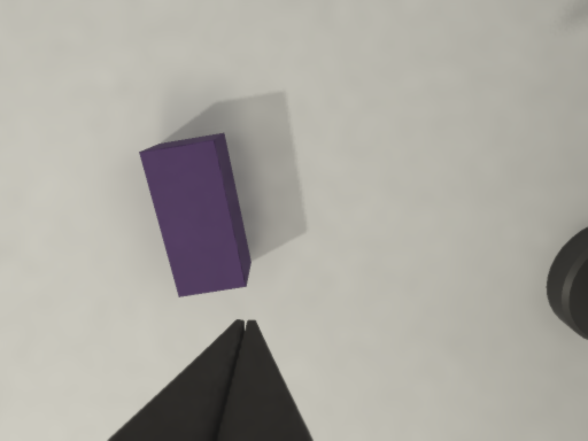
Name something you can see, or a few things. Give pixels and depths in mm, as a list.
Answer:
- block (199,214): 234 mm

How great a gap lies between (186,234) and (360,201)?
114 millimetres

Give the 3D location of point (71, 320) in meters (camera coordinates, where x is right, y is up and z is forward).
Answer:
(-0.160, -0.072, 0.296)

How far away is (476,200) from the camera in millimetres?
275

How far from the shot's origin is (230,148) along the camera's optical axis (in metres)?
0.26

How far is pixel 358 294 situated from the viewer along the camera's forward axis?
0.966 ft

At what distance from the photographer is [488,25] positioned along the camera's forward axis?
243 millimetres

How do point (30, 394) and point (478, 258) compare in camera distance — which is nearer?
point (478, 258)

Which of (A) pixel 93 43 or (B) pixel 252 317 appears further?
(B) pixel 252 317

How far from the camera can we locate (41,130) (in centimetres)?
25.6

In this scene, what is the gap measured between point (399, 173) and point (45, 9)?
23.2 centimetres

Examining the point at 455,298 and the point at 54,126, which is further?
the point at 455,298

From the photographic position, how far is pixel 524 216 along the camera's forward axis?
27.9 cm

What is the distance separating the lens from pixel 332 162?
0.871 ft

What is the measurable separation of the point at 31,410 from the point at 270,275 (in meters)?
0.22

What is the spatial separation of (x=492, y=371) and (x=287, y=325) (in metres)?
0.16

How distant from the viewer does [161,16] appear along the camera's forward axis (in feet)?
0.78

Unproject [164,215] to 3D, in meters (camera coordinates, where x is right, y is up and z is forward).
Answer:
(-0.073, 0.003, 0.233)
